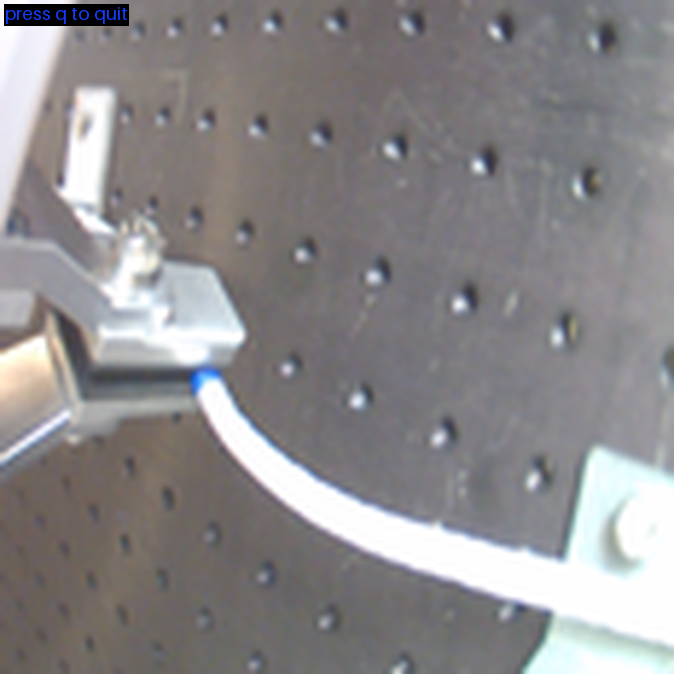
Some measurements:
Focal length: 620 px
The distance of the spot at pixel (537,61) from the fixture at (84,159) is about 18.5 cm.
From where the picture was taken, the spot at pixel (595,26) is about 12.2 cm away.
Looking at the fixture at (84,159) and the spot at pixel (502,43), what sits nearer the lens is the spot at pixel (502,43).
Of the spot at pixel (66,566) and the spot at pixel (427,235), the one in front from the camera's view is the spot at pixel (427,235).
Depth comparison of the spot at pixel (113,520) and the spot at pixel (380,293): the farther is the spot at pixel (113,520).
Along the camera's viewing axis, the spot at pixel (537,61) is 13.0 cm out.
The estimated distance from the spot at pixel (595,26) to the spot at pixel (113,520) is 21.1 cm.
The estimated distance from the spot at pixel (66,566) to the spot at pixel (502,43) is 24.2 cm.
